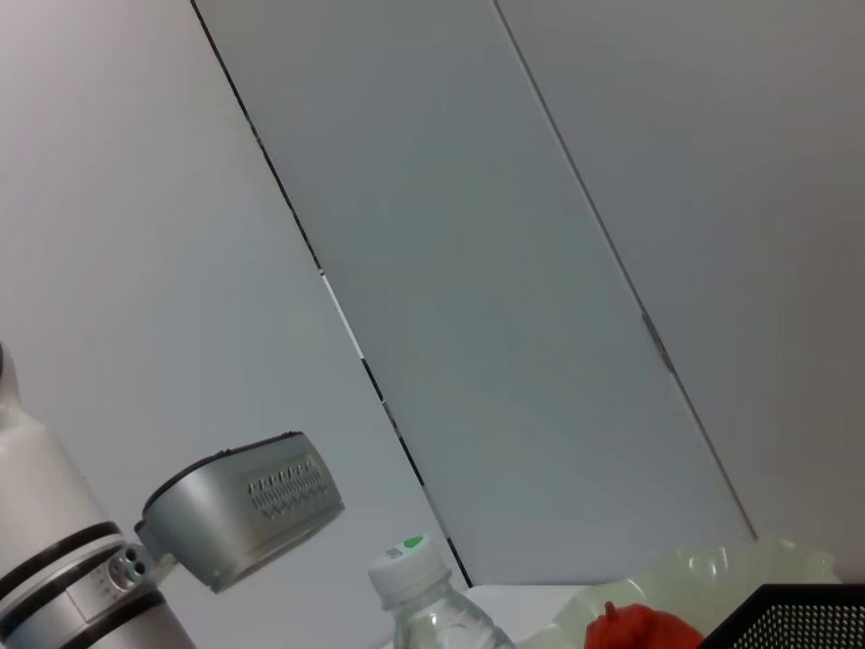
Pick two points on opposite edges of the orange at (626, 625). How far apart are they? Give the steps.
Real size ≈ 5.6 cm
Opposite edges: (588, 625), (689, 625)
Size in pixels = 689 - 588 = 101 px
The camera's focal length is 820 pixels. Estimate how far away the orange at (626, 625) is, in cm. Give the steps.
Distance = focal length × real size / size in pixels = 820 × 5.6 / 101 = 45.5 cm
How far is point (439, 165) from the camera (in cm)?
70.1
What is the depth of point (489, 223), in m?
0.68
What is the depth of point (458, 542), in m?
0.91
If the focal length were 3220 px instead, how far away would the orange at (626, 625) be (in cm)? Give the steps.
Distance = focal length × real size / size in pixels = 3220 × 5.6 / 101 = 178.5 cm
